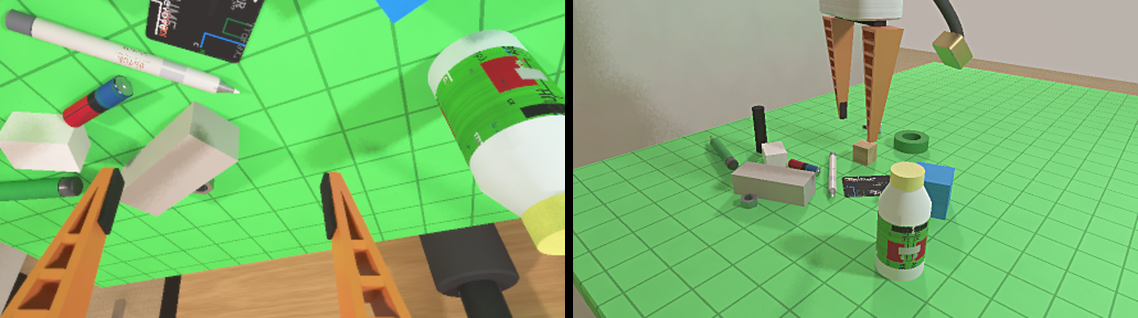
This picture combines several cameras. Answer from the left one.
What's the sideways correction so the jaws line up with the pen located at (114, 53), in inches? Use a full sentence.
The side offset from the fingertips to the pen located at (114, 53) works out to 2.5 inches left.

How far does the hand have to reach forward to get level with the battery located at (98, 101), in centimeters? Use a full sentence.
Depth-wise, along the approach, the battery located at (98, 101) lies in front of the fingers by 7.8 centimeters.

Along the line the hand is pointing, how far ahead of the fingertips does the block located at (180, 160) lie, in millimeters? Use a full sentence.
The fingertips would draw even with the block located at (180, 160) after a forward move of 62 millimeters.

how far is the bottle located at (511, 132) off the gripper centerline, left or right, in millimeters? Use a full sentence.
For the fingers to line up with the bottle located at (511, 132), the hand should shift 122 millimeters right.

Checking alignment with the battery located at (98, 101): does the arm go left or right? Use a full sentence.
For alignment with the battery located at (98, 101), the direction of travel is left.

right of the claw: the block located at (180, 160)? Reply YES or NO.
NO

